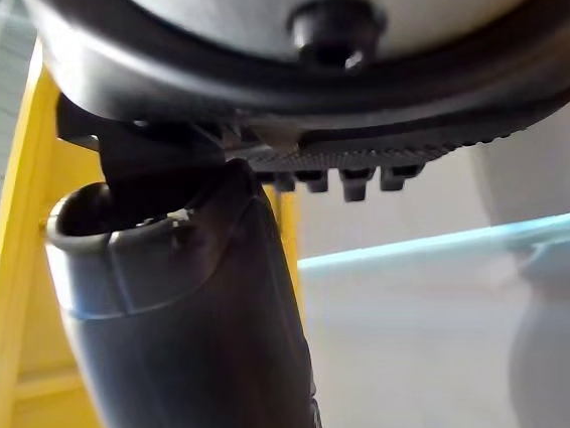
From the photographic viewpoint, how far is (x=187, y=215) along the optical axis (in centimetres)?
6.3

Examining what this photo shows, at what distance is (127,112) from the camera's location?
6.6cm

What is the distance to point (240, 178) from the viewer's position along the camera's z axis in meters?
0.077

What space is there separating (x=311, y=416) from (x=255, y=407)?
0.087 feet

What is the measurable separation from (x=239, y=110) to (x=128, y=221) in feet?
0.125

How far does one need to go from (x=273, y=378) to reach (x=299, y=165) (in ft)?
0.184

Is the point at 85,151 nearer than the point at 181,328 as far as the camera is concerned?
No

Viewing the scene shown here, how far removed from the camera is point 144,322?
2.64 inches

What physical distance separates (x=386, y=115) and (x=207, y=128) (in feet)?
0.134

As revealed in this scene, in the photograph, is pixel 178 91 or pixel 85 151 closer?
pixel 178 91

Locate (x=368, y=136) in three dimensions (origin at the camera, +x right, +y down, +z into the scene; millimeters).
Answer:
(20, -18, 71)

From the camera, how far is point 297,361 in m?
0.087

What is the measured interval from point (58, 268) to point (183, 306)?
0.095 feet

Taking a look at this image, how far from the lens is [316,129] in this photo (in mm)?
63

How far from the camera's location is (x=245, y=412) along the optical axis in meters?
0.072

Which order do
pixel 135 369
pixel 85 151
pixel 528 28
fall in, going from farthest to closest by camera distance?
pixel 85 151, pixel 135 369, pixel 528 28

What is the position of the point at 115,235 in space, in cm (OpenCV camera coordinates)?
(-3.3, 0.4, 6.3)

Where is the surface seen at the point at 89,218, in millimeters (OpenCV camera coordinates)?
(-46, 1, 75)

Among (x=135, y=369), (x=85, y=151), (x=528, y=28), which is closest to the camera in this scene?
(x=528, y=28)

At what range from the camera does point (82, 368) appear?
7.7cm

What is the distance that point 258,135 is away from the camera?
0.229ft
